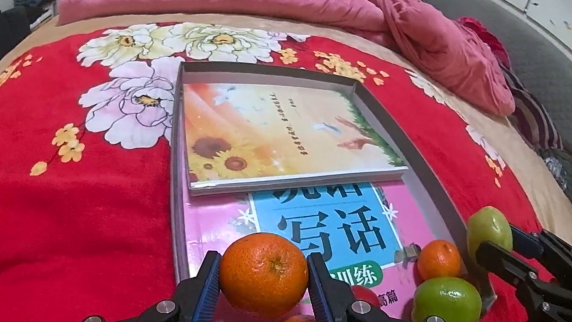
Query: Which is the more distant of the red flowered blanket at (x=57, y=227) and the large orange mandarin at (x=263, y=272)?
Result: the red flowered blanket
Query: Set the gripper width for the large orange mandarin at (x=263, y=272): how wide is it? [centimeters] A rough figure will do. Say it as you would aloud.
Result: four centimetres
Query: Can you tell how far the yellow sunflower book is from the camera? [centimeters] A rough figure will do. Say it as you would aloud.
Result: twenty centimetres
